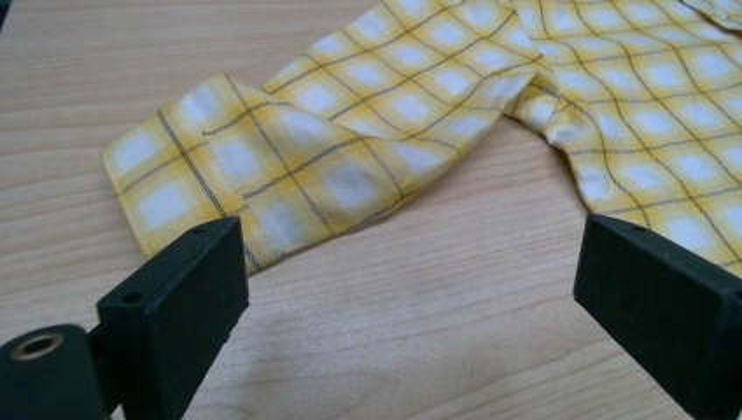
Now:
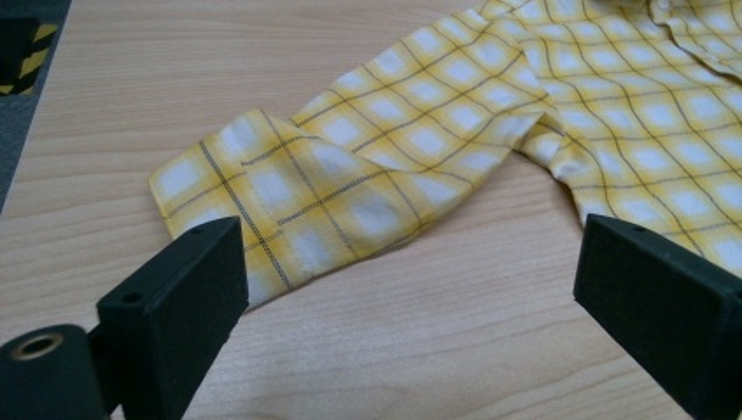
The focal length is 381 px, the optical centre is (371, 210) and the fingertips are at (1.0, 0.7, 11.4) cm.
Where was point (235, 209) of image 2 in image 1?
[195, 183]
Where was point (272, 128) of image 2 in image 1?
[236, 94]
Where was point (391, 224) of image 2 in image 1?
[369, 196]
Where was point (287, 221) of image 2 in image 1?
[254, 195]
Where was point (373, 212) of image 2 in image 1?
[349, 183]
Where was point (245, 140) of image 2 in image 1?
[208, 109]
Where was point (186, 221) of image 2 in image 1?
[141, 197]
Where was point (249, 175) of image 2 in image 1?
[211, 146]
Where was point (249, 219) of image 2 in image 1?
[210, 193]
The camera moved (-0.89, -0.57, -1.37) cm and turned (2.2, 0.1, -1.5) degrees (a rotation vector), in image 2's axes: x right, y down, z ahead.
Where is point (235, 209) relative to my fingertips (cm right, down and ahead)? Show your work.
Same point in image 1: (195, 183)
Lens distortion: small
With the camera's turn undone = (195, 183) rotated by (-2.2, -0.1, 1.5) degrees = (195, 193)
Disparity in x = 195 - 235 = -40 px
Pixels from centre = 195 - 371 = -176 px
Depth = (focal length * move right - pixels from centre * move ahead) / disparity = (381 * (-0.89) - (-176) * (-1.37)) / (-40) = (-339.09 - 241.12) / (-40) = -580.21 / (-40) = 14.5 cm
Right of the camera = (x - centre x) * depth / focal length = (235 - 371) * 14.5 / 381 = -5.2 cm
Down from the camera = (y - centre y) * depth / focal length = (209 - 210) * 14.5 / 381 = 0.0 cm
From the fingertips = (right, down, depth) - fingertips = (-5.2, 0.0, 14.5) - (1.0, 0.7, 11.4) = (-6.2, -0.7, 3.1) cm
Between the fingers? no
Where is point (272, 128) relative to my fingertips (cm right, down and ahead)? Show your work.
Same point in image 1: (236, 94)
Lens distortion: small
With the camera's turn undone = (236, 94) rotated by (-2.2, -0.1, 1.5) degrees = (240, 106)
Disparity in x = 240 - 272 = -32 px
Pixels from centre = 240 - 371 = -131 px
Depth = (focal length * move right - pixels from centre * move ahead) / disparity = (381 * (-0.89) - (-131) * (-1.37)) / (-32) = (-339.09 - 179.47) / (-32) = -518.56 / (-32) = 16.2 cm
Right of the camera = (x - centre x) * depth / focal length = (272 - 371) * 16.2 / 381 = -4.2 cm
Down from the camera = (y - centre y) * depth / focal length = (128 - 210) * 16.2 / 381 = -3.5 cm
From the fingertips = (right, down, depth) - fingertips = (-4.2, -3.5, 16.2) - (1.0, 0.7, 11.4) = (-5.2, -4.2, 4.8) cm
Between the fingers? no
